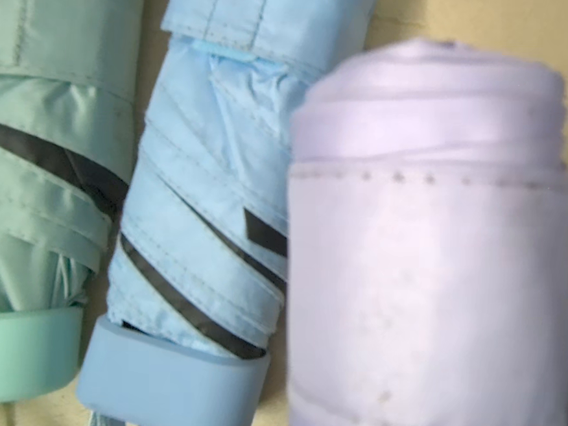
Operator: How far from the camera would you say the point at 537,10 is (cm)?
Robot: Close to 15.0 cm.
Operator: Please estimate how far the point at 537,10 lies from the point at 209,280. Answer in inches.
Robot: Around 6.0 in, point to point.
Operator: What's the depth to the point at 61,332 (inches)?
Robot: It's about 6.5 in away.
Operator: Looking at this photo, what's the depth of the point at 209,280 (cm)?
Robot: About 14.1 cm.
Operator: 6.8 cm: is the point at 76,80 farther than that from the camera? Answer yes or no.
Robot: yes
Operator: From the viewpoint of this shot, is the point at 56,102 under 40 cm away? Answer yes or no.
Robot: yes
